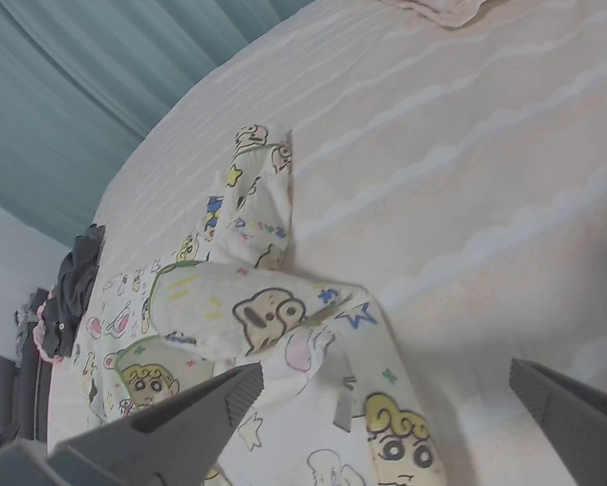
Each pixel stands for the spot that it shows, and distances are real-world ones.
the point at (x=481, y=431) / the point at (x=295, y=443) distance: 89mm
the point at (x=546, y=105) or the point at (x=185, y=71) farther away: the point at (x=185, y=71)
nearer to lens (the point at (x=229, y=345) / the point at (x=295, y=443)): the point at (x=295, y=443)
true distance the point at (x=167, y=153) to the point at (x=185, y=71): 918mm
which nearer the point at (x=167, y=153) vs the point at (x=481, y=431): the point at (x=481, y=431)
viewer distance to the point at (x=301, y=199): 233mm
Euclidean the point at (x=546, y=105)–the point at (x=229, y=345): 263mm
